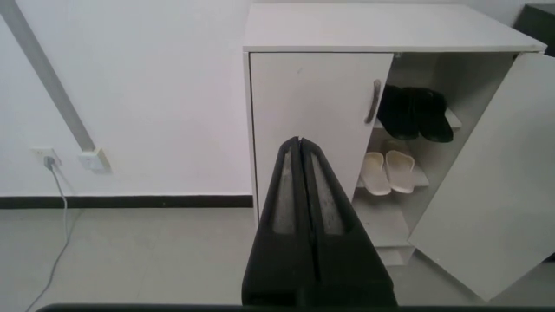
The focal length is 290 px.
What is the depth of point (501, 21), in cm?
67.5
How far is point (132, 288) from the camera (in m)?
0.887
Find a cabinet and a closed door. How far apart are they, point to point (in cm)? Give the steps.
Cabinet: at (389, 26), depth ≈ 50.2 cm
Closed door: at (312, 121), depth ≈ 52.5 cm
Offset across the image ≈ 21.3 cm
Depth offset = 52.5 − 50.2 = 2.3 cm
Total distance = √(offset across the image² + depth offset²) = √(21.3² + 2.3²) = 21.4 cm
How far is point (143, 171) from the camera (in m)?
0.973
